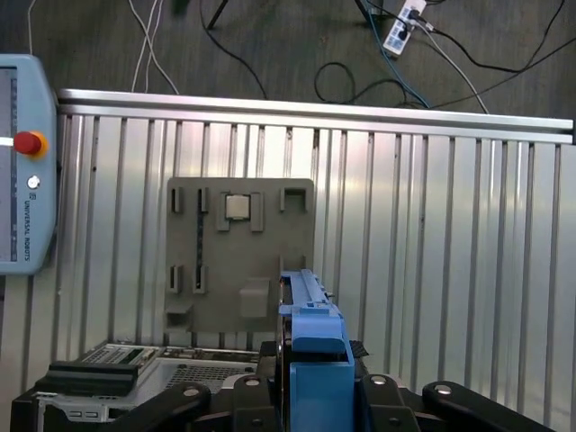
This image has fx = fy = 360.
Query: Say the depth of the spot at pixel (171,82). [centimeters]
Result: 136.9 cm
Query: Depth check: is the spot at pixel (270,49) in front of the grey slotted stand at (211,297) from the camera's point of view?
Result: no
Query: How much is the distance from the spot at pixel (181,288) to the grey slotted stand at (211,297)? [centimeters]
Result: 4.4 cm
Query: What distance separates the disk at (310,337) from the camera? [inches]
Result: 4.9 in
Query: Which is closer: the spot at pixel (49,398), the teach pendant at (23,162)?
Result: the spot at pixel (49,398)
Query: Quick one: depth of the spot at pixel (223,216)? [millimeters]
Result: 498 mm
